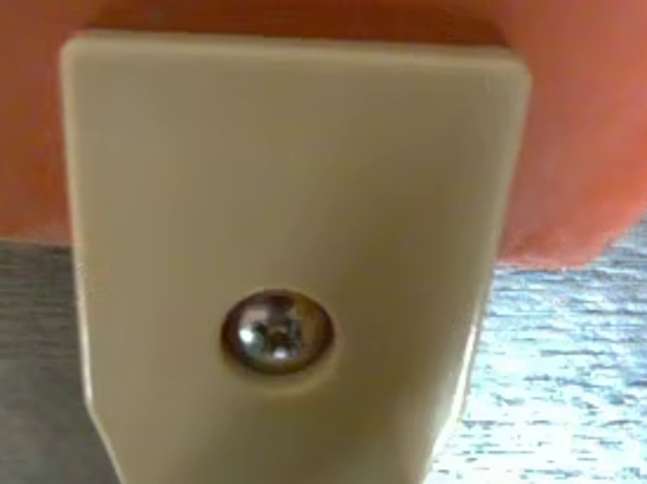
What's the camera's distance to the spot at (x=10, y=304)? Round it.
It's roughly 0.08 metres from the lens.
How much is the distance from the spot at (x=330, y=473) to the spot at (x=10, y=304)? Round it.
About 0.04 metres, straight-line.
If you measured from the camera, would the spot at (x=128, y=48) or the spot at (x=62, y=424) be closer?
The spot at (x=128, y=48) is closer.
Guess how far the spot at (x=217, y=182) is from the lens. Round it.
It's about 0.06 metres away.
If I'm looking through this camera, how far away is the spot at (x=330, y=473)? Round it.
It's roughly 0.07 metres from the lens.
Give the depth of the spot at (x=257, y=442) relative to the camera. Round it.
Roughly 0.06 metres from the viewpoint.
